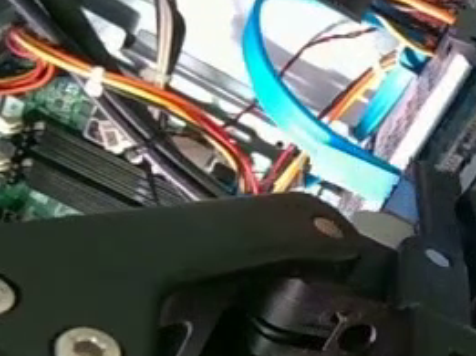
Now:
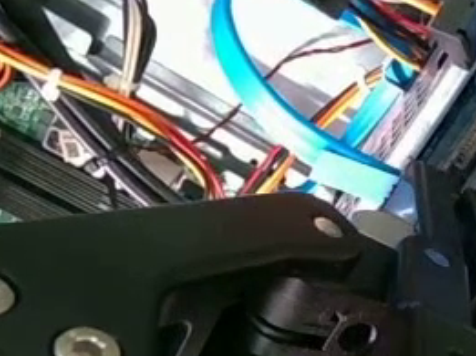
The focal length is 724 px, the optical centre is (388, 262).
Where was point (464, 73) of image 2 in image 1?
[468, 64]
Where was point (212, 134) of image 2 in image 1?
[240, 118]
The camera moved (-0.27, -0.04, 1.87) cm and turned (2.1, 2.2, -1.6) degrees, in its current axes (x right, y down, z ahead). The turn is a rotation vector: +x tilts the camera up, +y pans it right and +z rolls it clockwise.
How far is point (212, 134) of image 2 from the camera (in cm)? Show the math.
In image 1: (240, 118)
Lens distortion: small
Without the rotation = (240, 118) rotated by (-2.1, -2.2, 1.6) degrees = (216, 140)
Shift in y = 140 - 134 = 6 px, too small to triangulate
Depth ~ 31.8 cm
